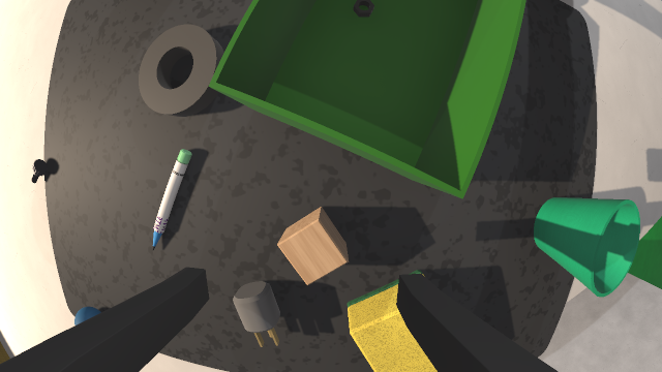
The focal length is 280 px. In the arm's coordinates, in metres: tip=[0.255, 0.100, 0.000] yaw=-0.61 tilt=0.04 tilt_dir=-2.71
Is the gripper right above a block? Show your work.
Block: pixel (313, 246)
Where the gripper would land: (309, 247)
Gap right in the picture ≈ 0.002 m
Gap up in the picture ≈ 0.000 m
Picture right, in the arm's axes = (cos(yaw), sin(yaw)) = (cos(-0.61), sin(-0.61)) = (0.820, -0.573)
Picture up, in the arm's axes = (-sin(yaw), cos(yaw)) = (0.573, 0.820)
Move = gap right · picture right + gap up · picture up = 0.002 · (0.820, -0.573) + 0.000 · (0.573, 0.820) = (0.002, -0.001) m
Target = tip + move = (0.255, 0.100) + (0.002, -0.001) = (0.257, 0.099) m
Distance to move = √(0.002² + (-0.001)²) = 0.002 m
Lined up (within 0.02 m)? 0.002 < 0.02, so yes
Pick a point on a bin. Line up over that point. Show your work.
Bin: pixel (380, 78)
Where the gripper would land: (309, 247)
Gap right in the picture ≈ 0.044 m
Gap up in the picture ≈ 0.106 m
Picture right, in the arm's axes = (cos(yaw), sin(yaw)) = (cos(-0.61), sin(-0.61)) = (0.820, -0.573)
Picture up, in the arm's axes = (-sin(yaw), cos(yaw)) = (0.573, 0.820)
Move = gap right · picture right + gap up · picture up = 0.044 · (0.820, -0.573) + 0.106 · (0.573, 0.820) = (0.097, 0.062) m
Target = tip + move = (0.255, 0.100) + (0.097, 0.062) = (0.352, 0.162) m
Distance to move = √(0.097² + 0.062²) = 0.115 m
Lined up before the move (within 0.02 m)? 0.115 ≥ 0.02, so no
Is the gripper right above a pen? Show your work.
Pen: pixel (171, 194)
Where the gripper would land: (309, 247)
Gap right in the picture ≈ -0.107 m
Gap up in the picture ≈ 0.024 m
Picture right, in the arm's axes = (cos(yaw), sin(yaw)) = (cos(-0.61), sin(-0.61)) = (0.820, -0.573)
Picture up, in the arm's axes = (-sin(yaw), cos(yaw)) = (0.573, 0.820)
Move = gap right · picture right + gap up · picture up = -0.107 · (0.820, -0.573) + 0.024 · (0.573, 0.820) = (-0.074, 0.081) m
Target = tip + move = (0.255, 0.100) + (-0.074, 0.081) = (0.181, 0.181) m
Distance to move = √((-0.074)² + 0.081²) = 0.110 m
Lined up (within 0.02 m)? 0.110 ≥ 0.02, so no
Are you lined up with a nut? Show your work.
Nut: pixel (361, 11)
Where the gripper would land: (309, 247)
Gap right in the picture ≈ 0.031 m
Gap up in the picture ≈ 0.153 m
Picture right, in the arm's axes = (cos(yaw), sin(yaw)) = (cos(-0.61), sin(-0.61)) = (0.820, -0.573)
Picture up, in the arm's axes = (-sin(yaw), cos(yaw)) = (0.573, 0.820)
Move = gap right · picture right + gap up · picture up = 0.031 · (0.820, -0.573) + 0.153 · (0.573, 0.820) = (0.113, 0.108) m
Target = tip + move = (0.255, 0.100) + (0.113, 0.108) = (0.368, 0.208) m
Distance to move = √(0.113² + 0.108²) = 0.156 m
Lined up (within 0.02 m)? 0.156 ≥ 0.02, so no
